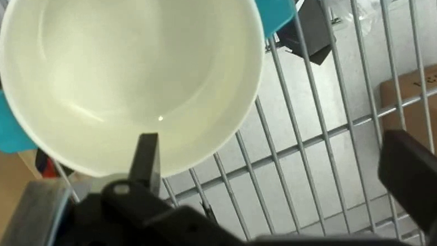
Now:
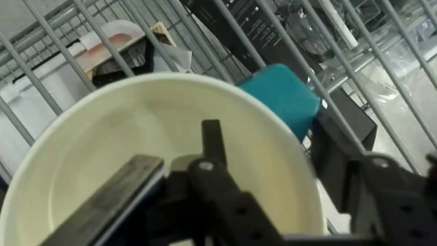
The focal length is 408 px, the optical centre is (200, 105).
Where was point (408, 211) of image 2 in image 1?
on the gripper
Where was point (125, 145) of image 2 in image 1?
out of view
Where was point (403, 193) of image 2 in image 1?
on the gripper
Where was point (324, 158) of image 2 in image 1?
moved
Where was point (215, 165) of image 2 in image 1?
on the gripper
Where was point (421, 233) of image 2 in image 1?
on the gripper
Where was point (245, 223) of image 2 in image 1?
on the gripper
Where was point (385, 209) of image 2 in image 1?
on the gripper
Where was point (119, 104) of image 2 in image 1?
out of view
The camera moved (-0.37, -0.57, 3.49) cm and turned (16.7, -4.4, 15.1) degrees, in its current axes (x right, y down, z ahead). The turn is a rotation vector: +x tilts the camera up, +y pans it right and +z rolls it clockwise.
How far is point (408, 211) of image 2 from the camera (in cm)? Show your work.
Match in image 1: it moves with the camera, so can't triangulate
Depth by eye: about 9.7 cm
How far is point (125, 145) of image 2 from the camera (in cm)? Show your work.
Match in image 1: out of view, so can't triangulate
Depth by eye: about 16.9 cm
